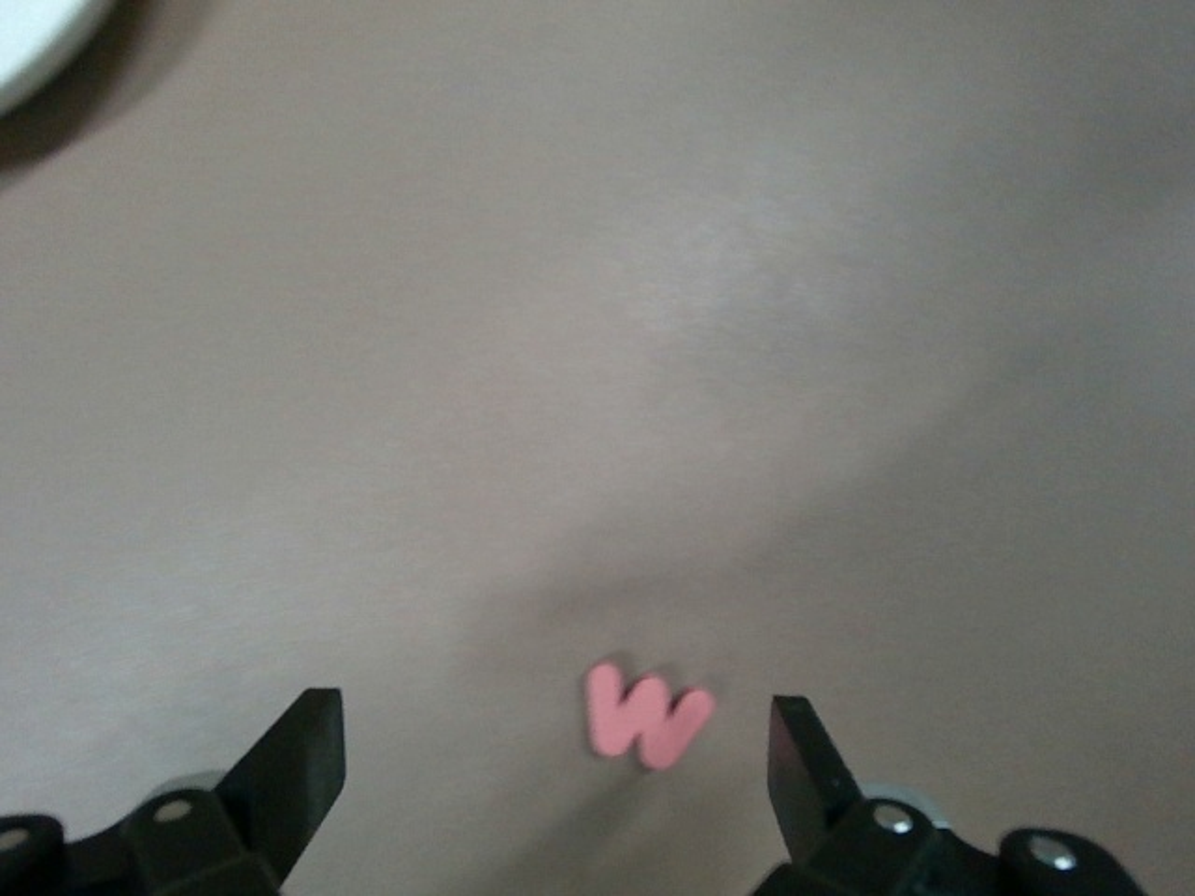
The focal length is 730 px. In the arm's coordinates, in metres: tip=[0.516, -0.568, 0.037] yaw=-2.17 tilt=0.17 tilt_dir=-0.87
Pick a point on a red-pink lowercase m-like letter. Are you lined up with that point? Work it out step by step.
Red-pink lowercase m-like letter: at (624, 714)
Going straight down, the gripper lands at: (561, 683)
Error right in the picture ≈ 0.018 m
Error up in the picture ≈ -0.008 m
Picture right, in the arm's axes = (cos(yaw), sin(yaw)) = (cos(-2.17), sin(-2.17)) = (-0.564, -0.826)
Picture up, in the arm's axes = (-sin(yaw), cos(yaw)) = (0.826, -0.564)
Move = error right · picture right + error up · picture up = 0.018 · (-0.564, -0.826) + (-0.008) · (0.826, -0.564) = (-0.017, -0.010) m
Target = tip + move = (0.516, -0.568) + (-0.017, -0.010) = (0.499, -0.578) m
Length of the move = √((-0.017)² + (-0.010)²) = 0.01972 m
Lined up (within 0.02 m)? 0.01972 < 0.02, so yes
